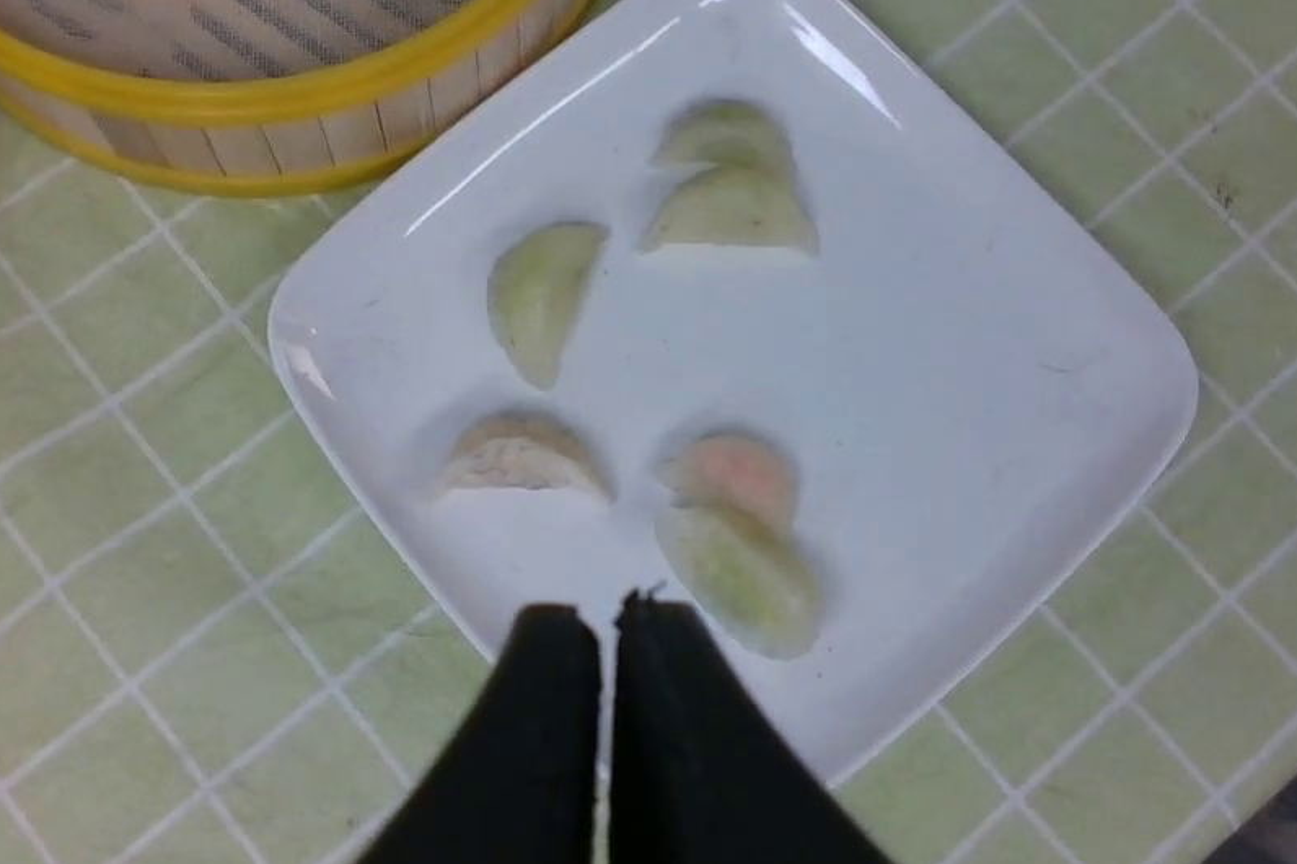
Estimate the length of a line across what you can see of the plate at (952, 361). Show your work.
Physical size ≈ 23.6 cm
Edges: (470, 115), (987, 651)
Size in pixels = sqrt((987 - 470)^2 + (651 - 115)^2) = 745 px
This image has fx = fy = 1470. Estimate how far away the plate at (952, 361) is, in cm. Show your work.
Depth = focal length * physical size / size in pixels = 1470 * 23.6 / 745 = 46.6 cm
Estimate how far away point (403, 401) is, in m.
0.471
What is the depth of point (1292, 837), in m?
1.179
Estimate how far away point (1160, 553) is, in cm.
47.4
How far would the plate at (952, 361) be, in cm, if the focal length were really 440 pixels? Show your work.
Depth = focal length * physical size / size in pixels = 440 * 23.6 / 745 = 13.9 cm
